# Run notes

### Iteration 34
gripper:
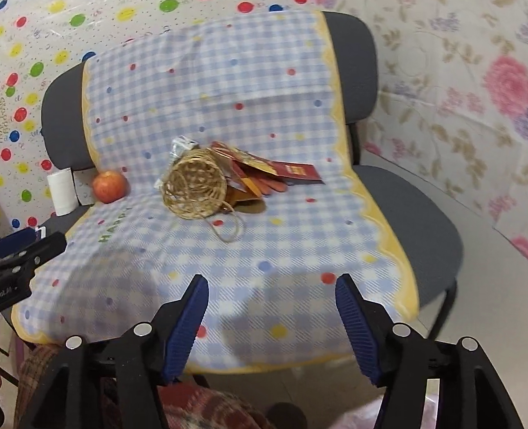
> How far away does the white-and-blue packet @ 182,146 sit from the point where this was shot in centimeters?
43.2
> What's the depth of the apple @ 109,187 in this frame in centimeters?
47.9
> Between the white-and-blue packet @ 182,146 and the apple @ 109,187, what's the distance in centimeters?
20.8
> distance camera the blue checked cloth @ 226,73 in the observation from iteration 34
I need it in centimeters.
44.6

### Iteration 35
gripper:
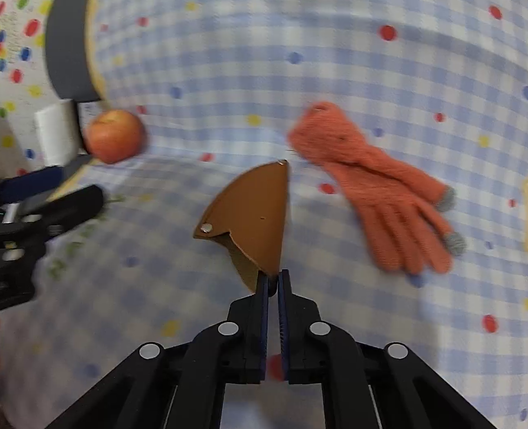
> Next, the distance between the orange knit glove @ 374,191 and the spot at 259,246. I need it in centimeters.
11.7
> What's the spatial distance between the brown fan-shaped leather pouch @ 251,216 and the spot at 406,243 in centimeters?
11.0
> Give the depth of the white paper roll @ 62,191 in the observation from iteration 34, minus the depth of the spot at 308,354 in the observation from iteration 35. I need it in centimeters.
38.9
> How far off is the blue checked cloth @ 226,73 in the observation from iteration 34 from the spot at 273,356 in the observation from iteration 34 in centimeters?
49.0
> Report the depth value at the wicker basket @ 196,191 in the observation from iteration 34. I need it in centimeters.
35.2
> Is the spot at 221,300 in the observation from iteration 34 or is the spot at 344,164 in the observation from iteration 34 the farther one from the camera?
spot at 344,164 in the observation from iteration 34
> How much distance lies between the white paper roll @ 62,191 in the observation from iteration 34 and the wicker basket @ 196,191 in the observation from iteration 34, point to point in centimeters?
40.1
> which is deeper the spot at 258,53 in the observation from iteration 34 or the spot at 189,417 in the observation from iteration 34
spot at 258,53 in the observation from iteration 34
